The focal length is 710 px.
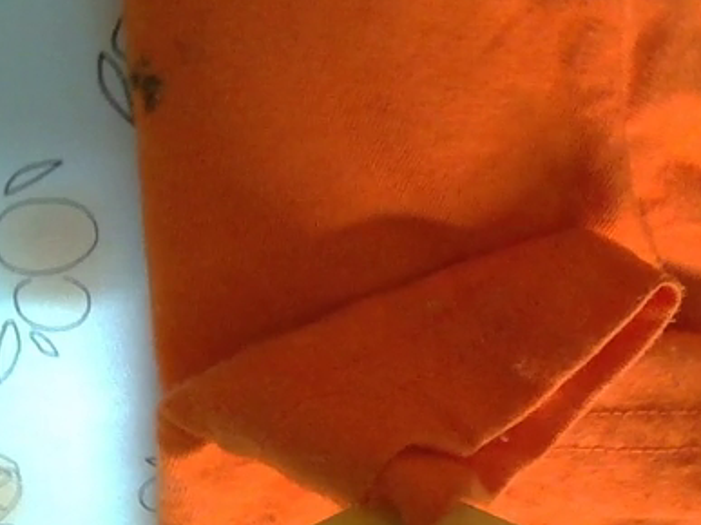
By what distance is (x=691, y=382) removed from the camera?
0.132 meters

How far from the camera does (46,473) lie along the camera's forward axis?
11.2 cm

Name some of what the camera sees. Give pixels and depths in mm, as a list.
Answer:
- orange t-shirt [410, 71]: 97 mm

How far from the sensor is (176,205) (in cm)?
9.7

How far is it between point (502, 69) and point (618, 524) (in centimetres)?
10.8

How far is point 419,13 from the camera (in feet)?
0.308

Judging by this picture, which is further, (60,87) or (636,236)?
(636,236)

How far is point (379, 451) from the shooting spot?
0.088 metres

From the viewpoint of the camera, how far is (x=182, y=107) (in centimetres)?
9.1

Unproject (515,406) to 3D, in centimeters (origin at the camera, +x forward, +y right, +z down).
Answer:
(9.2, 2.2, 1.9)

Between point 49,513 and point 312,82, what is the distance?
8.0 cm

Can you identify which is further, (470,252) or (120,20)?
(470,252)

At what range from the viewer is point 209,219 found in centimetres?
9.8

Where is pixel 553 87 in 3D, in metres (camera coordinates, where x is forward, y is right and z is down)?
(0.102, 0.030, -0.026)

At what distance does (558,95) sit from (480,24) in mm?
16

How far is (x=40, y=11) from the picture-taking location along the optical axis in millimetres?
84

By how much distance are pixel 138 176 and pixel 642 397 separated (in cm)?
9.7
